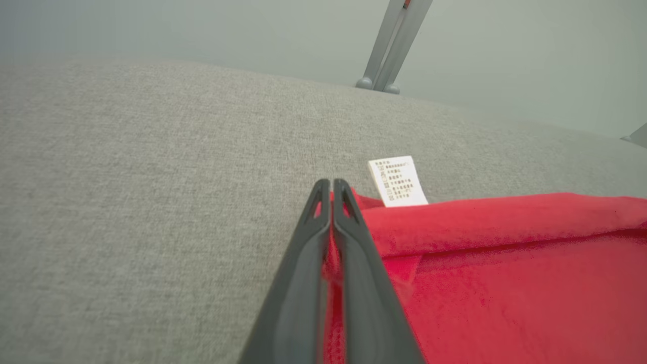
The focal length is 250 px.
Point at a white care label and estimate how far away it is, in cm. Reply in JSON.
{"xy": [394, 173], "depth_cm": 12.4}
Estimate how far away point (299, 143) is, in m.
0.184
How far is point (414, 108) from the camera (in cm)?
26.9
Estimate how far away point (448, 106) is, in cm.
29.2
